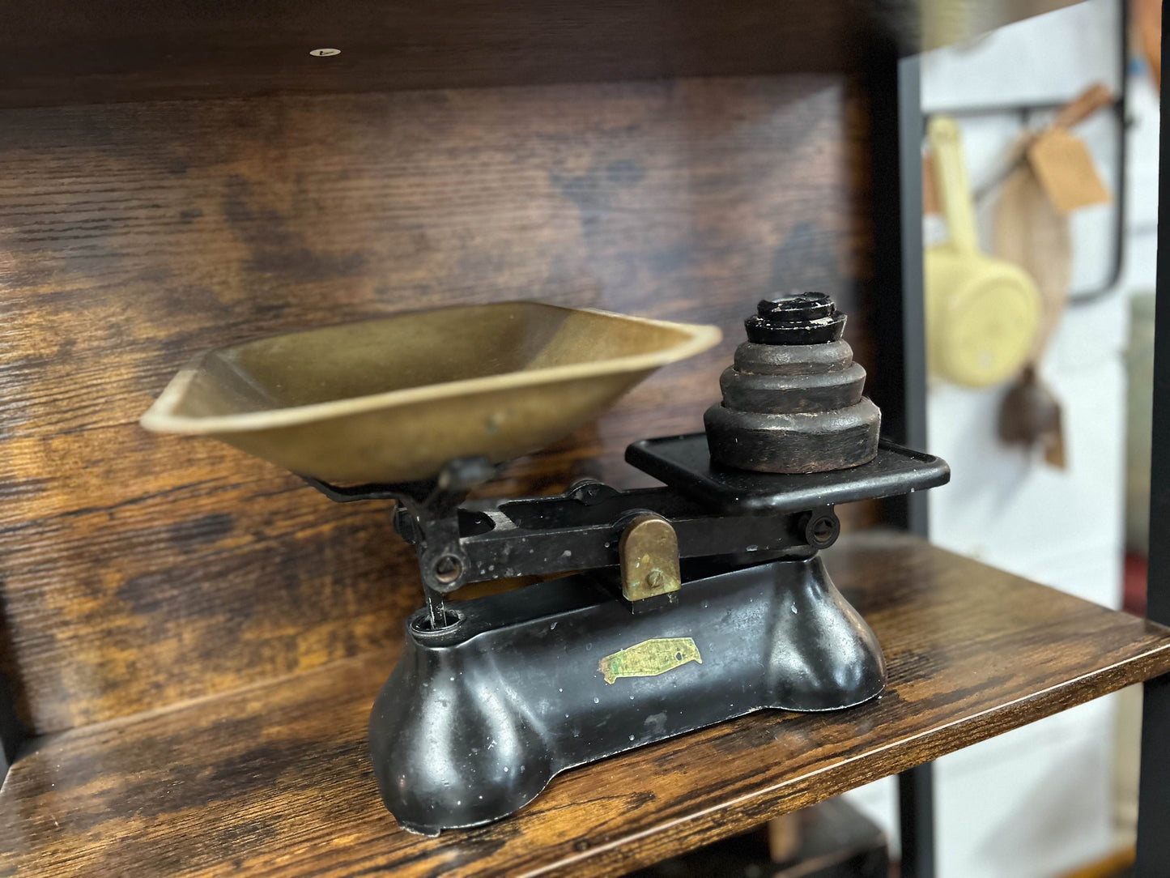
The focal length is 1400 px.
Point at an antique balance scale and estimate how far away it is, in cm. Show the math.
Pixel: (627, 557)
Edges: (147, 423), (856, 610)
Size in pixels = sqrt((856 - 147)^2 + (610 - 423)^2) = 733 px
Physical size: about 38.3 cm
Depth = focal length * physical size / size in pixels = 1400 * 38.3 / 733 = 73.2 cm
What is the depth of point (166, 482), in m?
0.85
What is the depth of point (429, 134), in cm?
88.1
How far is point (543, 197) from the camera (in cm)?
91.9
